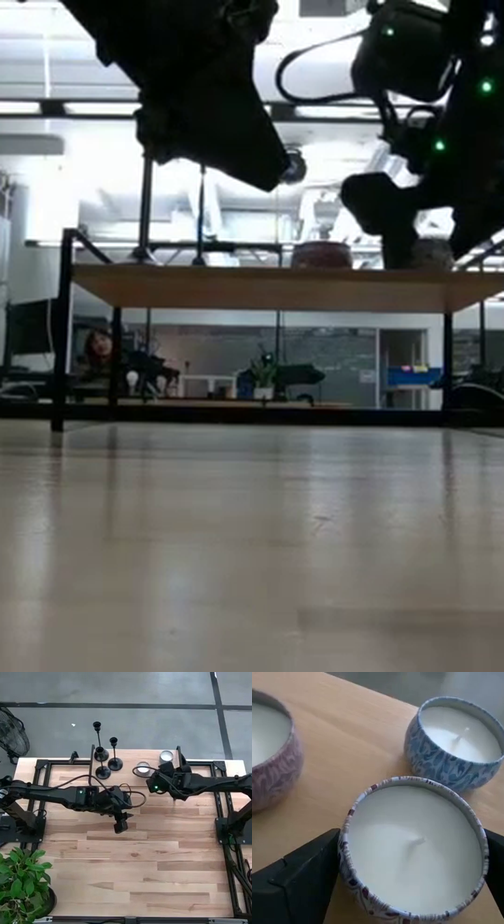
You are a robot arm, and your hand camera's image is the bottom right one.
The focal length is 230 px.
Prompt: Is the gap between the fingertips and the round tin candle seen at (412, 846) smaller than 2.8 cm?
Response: yes

